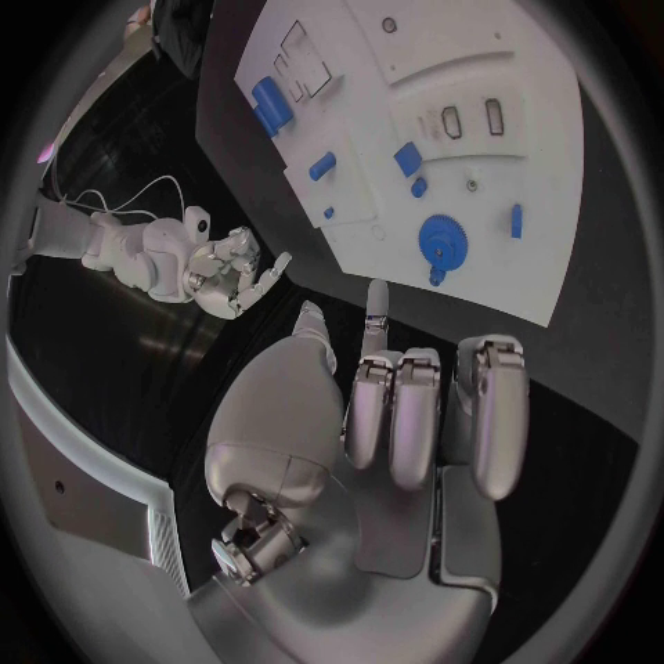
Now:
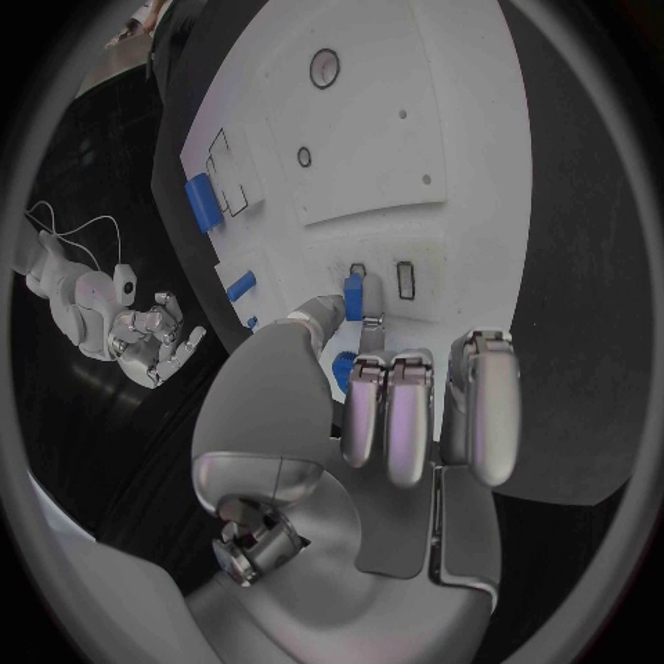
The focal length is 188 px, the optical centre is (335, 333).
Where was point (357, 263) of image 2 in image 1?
[449, 106]
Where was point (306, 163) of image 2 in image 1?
[391, 30]
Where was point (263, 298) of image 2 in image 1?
[341, 181]
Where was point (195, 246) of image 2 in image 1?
[255, 166]
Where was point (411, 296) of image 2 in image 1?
[500, 132]
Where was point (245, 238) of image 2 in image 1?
[321, 123]
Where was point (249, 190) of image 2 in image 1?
[330, 65]
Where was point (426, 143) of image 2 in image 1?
out of view
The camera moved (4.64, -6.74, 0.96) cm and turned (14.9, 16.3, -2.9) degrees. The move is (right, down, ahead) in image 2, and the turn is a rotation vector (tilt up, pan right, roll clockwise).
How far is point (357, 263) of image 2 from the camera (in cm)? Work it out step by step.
Same point in image 1: (449, 106)
Lens distortion: too large to triangulate
Depth: about 13.5 cm
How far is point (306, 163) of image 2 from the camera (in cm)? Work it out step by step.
Same point in image 1: (391, 30)
Lens distortion: too large to triangulate
Depth: about 11.1 cm
